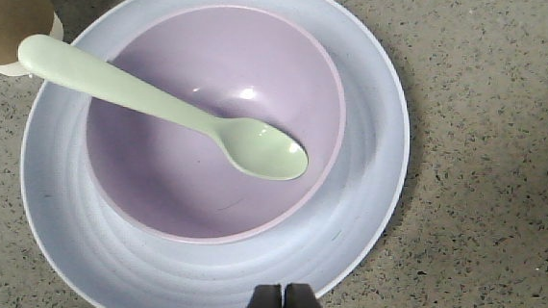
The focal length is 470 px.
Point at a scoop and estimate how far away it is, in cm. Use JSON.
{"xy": [260, 150], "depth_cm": 27.0}
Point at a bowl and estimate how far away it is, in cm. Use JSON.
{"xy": [236, 61], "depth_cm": 28.6}
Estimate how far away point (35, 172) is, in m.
0.270
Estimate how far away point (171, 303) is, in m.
0.241
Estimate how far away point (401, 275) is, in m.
0.254
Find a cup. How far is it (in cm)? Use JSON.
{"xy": [13, 12], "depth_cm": 28.6}
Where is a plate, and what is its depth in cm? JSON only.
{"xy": [157, 283], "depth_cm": 25.1}
